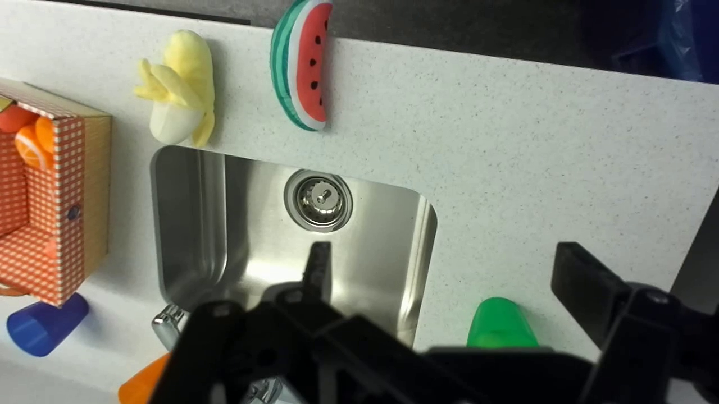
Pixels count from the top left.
**Question:** Please report the distance between the lens and the spot at (62, 138). (Unit: cm) Don't use digits.
**Answer:** forty-four centimetres

**Question:** Find the depth of the spot at (91, 209). (Unit: cm) Don't use digits.
**Answer:** fifty-four centimetres

**Question:** What's the distance from my viewpoint to the sink @ (371, 224), in cm? Don't use digits.
**Answer:** sixty-six centimetres

**Question:** depth from camera for the spot at (43, 348)
(Unit: cm) Don't use digits.
**Answer:** sixty centimetres

**Question:** What distance is there between the spot at (195, 229) and the sink @ (371, 224), in cm? Don't use digits.
**Answer:** twenty-eight centimetres

**Question:** From where this photo was taken, how far away is the spot at (477, 238), in cm? Don't use digits.
**Answer:** forty-seven centimetres

